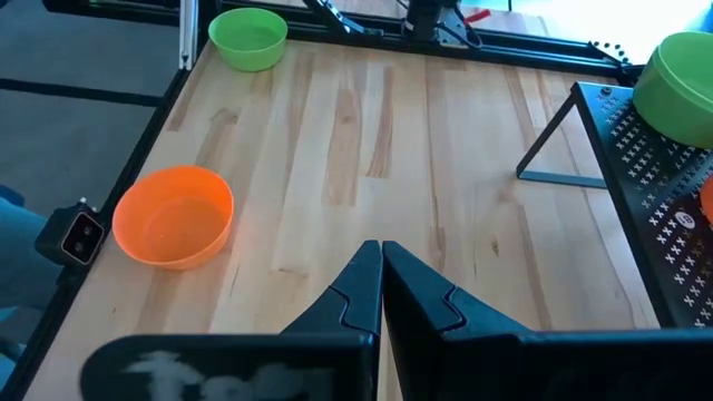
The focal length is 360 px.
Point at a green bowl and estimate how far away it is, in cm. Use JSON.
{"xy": [248, 29], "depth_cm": 61.2}
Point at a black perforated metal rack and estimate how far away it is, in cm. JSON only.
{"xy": [657, 170], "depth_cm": 31.7}
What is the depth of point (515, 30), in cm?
68.0
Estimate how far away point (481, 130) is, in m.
0.55
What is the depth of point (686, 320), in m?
0.24
